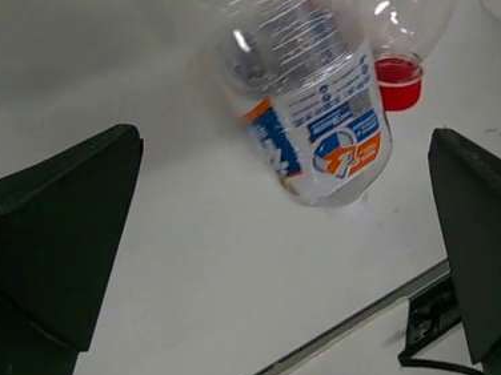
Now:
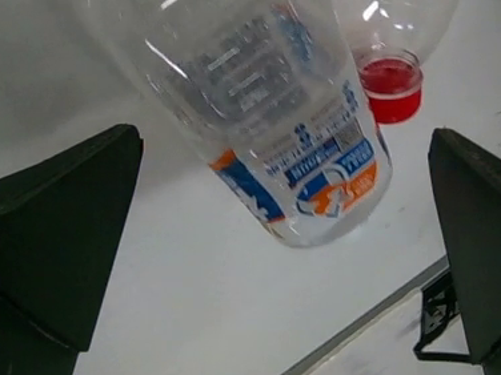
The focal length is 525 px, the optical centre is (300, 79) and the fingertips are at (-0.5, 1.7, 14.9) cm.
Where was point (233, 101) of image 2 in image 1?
[273, 59]
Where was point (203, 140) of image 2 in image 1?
[245, 88]
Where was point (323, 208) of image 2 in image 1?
[333, 168]
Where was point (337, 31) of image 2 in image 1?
[358, 16]
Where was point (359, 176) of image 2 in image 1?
[365, 143]
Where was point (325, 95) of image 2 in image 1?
[346, 64]
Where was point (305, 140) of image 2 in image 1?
[326, 100]
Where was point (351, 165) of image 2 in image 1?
[359, 132]
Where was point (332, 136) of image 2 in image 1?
[347, 101]
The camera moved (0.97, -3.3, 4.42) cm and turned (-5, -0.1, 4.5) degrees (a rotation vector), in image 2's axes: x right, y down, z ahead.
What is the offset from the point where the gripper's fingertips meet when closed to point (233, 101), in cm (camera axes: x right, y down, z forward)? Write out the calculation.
Same point in image 1: (273, 59)
Lens distortion: small
Corrected for the turn = (273, 59) rotated by (5, 0.1, -4.5) degrees = (270, 15)
Disparity in y = 15 − 101 = -86 px
Pixels from centre = 15 − 79 = -64 px
Depth = (focal length × move down − pixels from centre × move ahead) ÷ disparity = (525 × (-3.3) − (-64) × 4.42) ÷ (-86) = (-1732.5 − (-282.88)) ÷ (-86) = -1449.62 ÷ (-86) = 16.9 cm
Right of the camera = (x − centre x) × depth ÷ focal length = (233 − 300) × 16.9 ÷ 525 = -2.2 cm
Down from the camera = (y − centre y) × depth ÷ focal length = (101 − 79) × 16.9 ÷ 525 = 0.7 cm
From the fingertips = (right, down, depth) − fingertips = (-2.2, 0.7, 16.9) − (-0.5, 1.7, 14.9) = (-1.7, -1.0, 2.0) cm
If I closed now, would that point be between the fingertips? no
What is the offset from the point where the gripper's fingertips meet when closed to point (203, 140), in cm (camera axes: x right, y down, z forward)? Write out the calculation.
Same point in image 1: (245, 88)
Lens distortion: small
Corrected for the turn = (245, 88) rotated by (5, 0.1, -4.5) degrees = (245, 46)
Disparity in y = 46 − 140 = -94 px
Pixels from centre = 46 − 79 = -33 px
Depth = (focal length × move down − pixels from centre × move ahead) ÷ disparity = (525 × (-3.3) − (-33) × 4.42) ÷ (-94) = (-1732.5 − (-145.86)) ÷ (-94) = -1586.64 ÷ (-94) = 16.9 cm
Right of the camera = (x − centre x) × depth ÷ focal length = (203 − 300) × 16.9 ÷ 525 = -3.1 cm
Down from the camera = (y − centre y) × depth ÷ focal length = (140 − 79) × 16.9 ÷ 525 = 2.0 cm
From the fingertips = (right, down, depth) − fingertips = (-3.1, 2.0, 16.9) − (-0.5, 1.7, 14.9) = (-2.6, 0.3, 2.0) cm
If I closed now, would that point be between the fingertips? maybe
